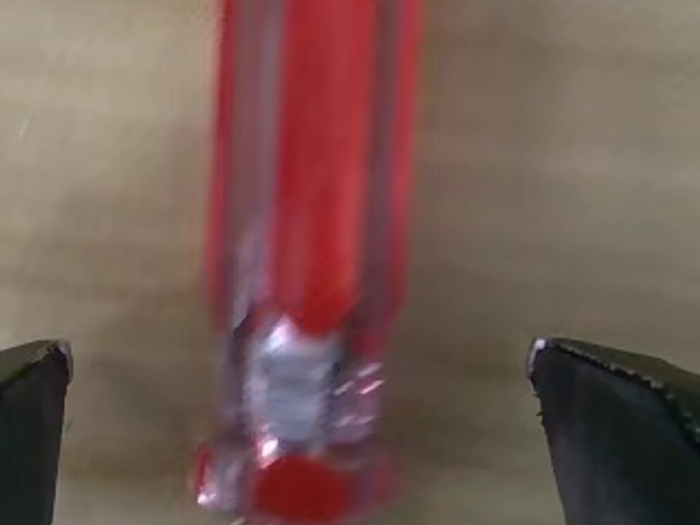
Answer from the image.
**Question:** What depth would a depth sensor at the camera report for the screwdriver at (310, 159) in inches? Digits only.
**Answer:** 3.8

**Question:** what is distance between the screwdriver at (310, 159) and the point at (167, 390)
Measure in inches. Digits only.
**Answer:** 1.4

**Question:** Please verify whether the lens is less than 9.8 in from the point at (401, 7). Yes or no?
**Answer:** Yes

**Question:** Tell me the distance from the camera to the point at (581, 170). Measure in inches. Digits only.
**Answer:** 4.7

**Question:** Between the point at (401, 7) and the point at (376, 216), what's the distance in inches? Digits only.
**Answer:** 0.9

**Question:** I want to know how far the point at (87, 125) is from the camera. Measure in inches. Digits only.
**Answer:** 4.4

